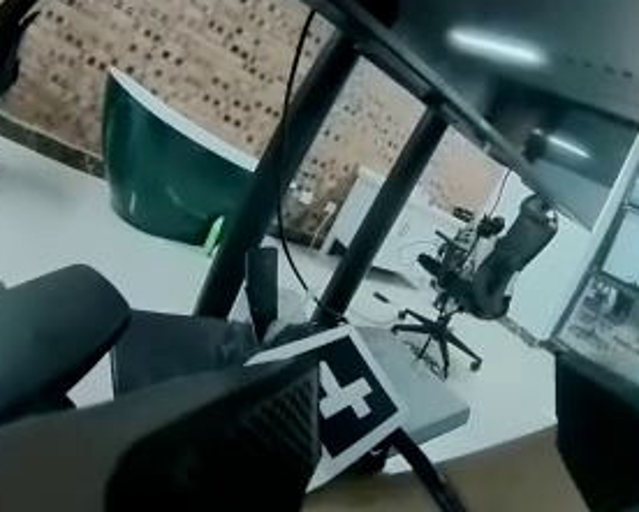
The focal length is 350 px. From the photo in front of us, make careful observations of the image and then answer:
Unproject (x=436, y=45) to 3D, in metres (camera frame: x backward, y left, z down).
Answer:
(-0.295, -0.105, -0.210)

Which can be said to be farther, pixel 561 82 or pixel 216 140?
pixel 216 140

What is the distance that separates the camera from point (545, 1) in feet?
1.02

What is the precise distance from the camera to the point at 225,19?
2087mm

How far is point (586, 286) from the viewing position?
2.98 meters

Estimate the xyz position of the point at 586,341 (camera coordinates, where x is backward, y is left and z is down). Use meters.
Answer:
(-2.914, -2.640, 1.021)

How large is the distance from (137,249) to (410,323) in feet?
5.86

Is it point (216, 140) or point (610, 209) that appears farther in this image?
point (610, 209)

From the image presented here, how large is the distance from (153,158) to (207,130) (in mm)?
738

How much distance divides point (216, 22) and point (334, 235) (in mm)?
1899

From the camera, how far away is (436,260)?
2.11 meters

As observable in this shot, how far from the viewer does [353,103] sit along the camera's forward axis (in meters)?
2.71

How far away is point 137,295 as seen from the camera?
154.5cm

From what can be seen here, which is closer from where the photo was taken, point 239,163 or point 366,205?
point 239,163

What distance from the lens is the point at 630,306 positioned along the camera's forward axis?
2.56 m

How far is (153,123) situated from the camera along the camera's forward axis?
1.69m

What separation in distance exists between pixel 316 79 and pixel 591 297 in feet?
12.51

